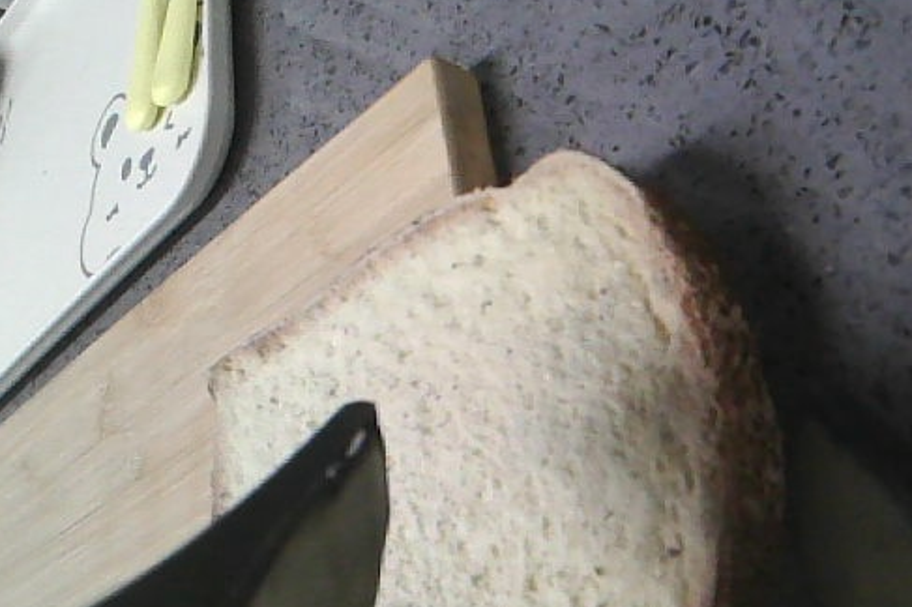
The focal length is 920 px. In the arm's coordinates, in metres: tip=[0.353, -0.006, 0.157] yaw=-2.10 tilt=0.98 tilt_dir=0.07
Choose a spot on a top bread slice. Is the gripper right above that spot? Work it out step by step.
Top bread slice: pixel (549, 351)
Going straight down, the gripper lands at: (725, 479)
Gap right in the image ≈ -0.033 m
Gap up in the image ≈ 0.025 m
Image right, in the arm's axes = (cos(yaw), sin(yaw)) = (cos(-2.10), sin(-2.10)) = (-0.505, -0.863)
Image up, in the arm's axes = (-sin(yaw), cos(yaw)) = (0.863, -0.505)
Move = gap right × image right + gap up × image up = -0.033 × (-0.505, -0.863) + 0.025 × (0.863, -0.505) = (0.038, 0.016) m
Target = tip + move = (0.353, -0.006) + (0.038, 0.016) = (0.391, 0.010) m
Distance to move = √(0.038² + 0.016²) = 0.041 m
Lined up (within 0.02 m)? 0.041 ≥ 0.02, so no
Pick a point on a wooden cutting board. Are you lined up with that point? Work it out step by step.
Wooden cutting board: pixel (100, 469)
Going straight down, the gripper lands at: (725, 479)
Gap right in the image ≈ -0.246 m
Gap up in the image ≈ 0.026 m
Image right, in the arm's axes = (cos(yaw), sin(yaw)) = (cos(-2.10), sin(-2.10)) = (-0.505, -0.863)
Image up, in the arm's axes = (-sin(yaw), cos(yaw)) = (0.863, -0.505)
Move = gap right × image right + gap up × image up = -0.246 × (-0.505, -0.863) + 0.026 × (0.863, -0.505) = (0.147, 0.199) m
Target = tip + move = (0.353, -0.006) + (0.147, 0.199) = (0.500, 0.193) m
Distance to move = √(0.147² + 0.199²) = 0.247 m
Lined up (within 0.02 m)? 0.247 ≥ 0.02, so no
